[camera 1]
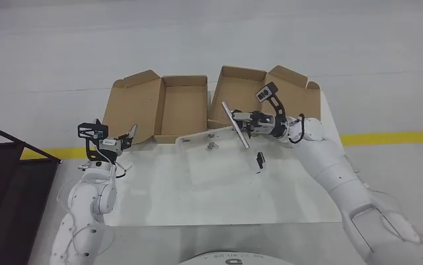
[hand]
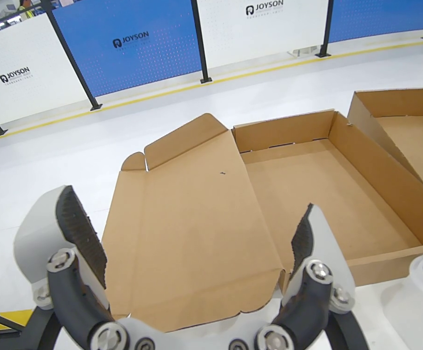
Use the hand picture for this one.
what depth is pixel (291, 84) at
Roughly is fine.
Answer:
Roughly 8 ft.
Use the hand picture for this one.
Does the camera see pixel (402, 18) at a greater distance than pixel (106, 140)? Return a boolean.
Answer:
true
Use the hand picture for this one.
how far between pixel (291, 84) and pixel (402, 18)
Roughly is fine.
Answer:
6 ft
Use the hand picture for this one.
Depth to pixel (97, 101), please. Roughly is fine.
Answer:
9 ft from the camera.
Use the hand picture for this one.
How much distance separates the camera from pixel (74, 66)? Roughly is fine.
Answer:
The camera is 8 ft from pixel (74, 66).
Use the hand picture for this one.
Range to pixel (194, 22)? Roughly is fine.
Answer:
Around 8 ft.
